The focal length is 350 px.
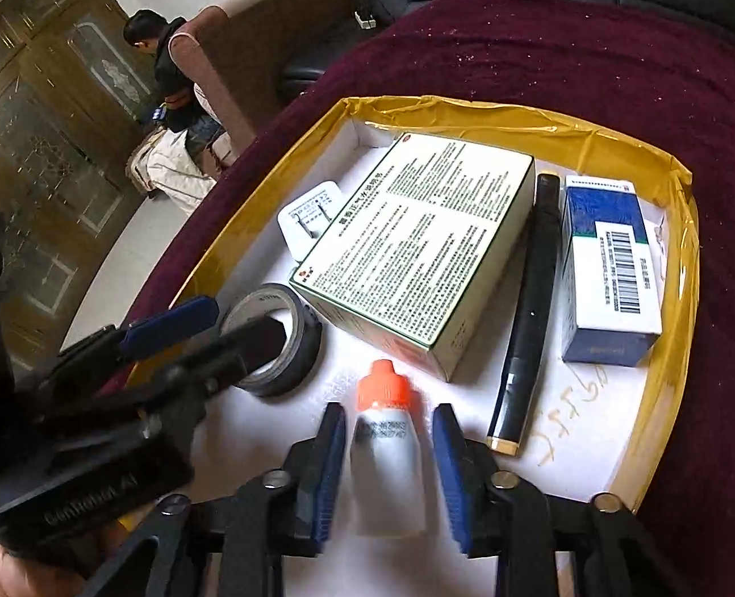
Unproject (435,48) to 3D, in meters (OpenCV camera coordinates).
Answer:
(0.071, -0.281, 0.311)

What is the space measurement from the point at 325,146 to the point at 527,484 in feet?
0.714

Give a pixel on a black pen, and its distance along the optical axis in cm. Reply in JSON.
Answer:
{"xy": [528, 317], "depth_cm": 13.1}

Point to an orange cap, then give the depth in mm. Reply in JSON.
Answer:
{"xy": [385, 390], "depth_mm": 128}

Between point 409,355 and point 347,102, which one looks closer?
point 409,355

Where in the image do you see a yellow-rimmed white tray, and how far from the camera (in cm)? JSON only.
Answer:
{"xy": [676, 249], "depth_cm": 9.5}

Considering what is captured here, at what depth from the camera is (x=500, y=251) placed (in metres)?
0.132

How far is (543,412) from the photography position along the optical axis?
0.121 m

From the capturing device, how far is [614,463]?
99 millimetres

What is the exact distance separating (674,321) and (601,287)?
0.032 metres

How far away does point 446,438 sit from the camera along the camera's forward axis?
3.76 inches

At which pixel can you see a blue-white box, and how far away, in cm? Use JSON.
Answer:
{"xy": [608, 271], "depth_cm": 10.5}

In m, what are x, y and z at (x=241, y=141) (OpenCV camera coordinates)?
(-0.506, -0.631, 1.227)

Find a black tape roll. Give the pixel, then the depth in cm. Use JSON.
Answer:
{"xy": [307, 353], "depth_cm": 16.5}

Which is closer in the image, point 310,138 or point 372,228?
point 372,228

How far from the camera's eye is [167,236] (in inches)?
70.88

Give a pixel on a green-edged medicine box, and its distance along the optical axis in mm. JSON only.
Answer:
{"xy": [420, 249], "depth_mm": 130}

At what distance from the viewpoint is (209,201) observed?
293 millimetres

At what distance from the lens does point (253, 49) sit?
96.5cm

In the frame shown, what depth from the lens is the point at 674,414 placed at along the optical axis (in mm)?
72

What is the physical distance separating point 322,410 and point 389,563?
3.01 inches

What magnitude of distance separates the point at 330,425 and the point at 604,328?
0.316 ft
